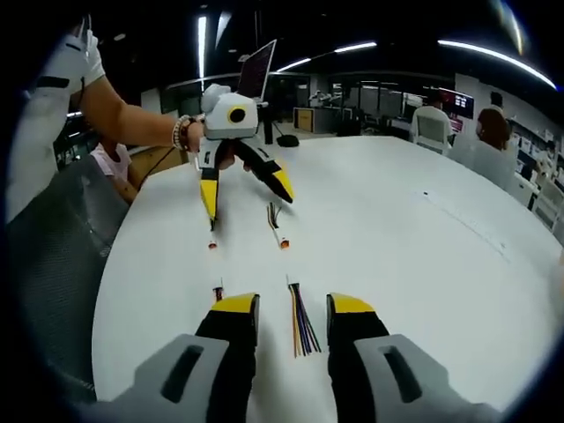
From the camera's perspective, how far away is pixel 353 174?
39.5 centimetres

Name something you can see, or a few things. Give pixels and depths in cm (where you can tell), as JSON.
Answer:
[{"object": "laptop", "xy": [256, 70], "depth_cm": 53.5}, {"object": "flat multicoloured cable", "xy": [301, 324]}]

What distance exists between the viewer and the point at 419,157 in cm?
56.1

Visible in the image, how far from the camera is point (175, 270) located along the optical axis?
0.591 feet

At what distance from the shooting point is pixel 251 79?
22.79 inches

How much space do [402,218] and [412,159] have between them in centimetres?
42.3

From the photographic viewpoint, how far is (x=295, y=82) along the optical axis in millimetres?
4757

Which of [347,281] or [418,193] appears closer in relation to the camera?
[347,281]

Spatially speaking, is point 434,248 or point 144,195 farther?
point 144,195

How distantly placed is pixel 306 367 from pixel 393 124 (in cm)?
479.0

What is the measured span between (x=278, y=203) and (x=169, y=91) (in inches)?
265.53

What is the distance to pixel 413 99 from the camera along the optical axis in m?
3.286

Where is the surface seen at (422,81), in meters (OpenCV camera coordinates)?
(3.377, -3.367, 2.848)

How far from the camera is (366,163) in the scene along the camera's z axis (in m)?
0.459

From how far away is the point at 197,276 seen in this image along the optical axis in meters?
0.176

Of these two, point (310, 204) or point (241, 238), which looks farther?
point (310, 204)

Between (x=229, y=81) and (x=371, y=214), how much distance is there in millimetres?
6587

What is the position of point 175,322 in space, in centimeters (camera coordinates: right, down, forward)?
(-10.5, 10.0, 12.8)
